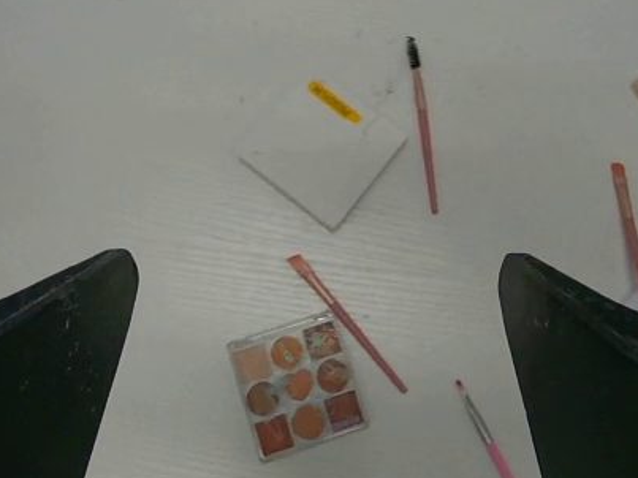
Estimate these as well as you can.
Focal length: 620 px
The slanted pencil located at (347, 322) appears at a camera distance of 0.371 m.
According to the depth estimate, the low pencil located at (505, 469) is 0.359 m from the camera.
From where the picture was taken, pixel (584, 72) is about 0.395 m away.
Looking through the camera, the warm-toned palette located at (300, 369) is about 0.365 m away.
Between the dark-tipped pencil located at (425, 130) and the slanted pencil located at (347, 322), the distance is 0.130 m.
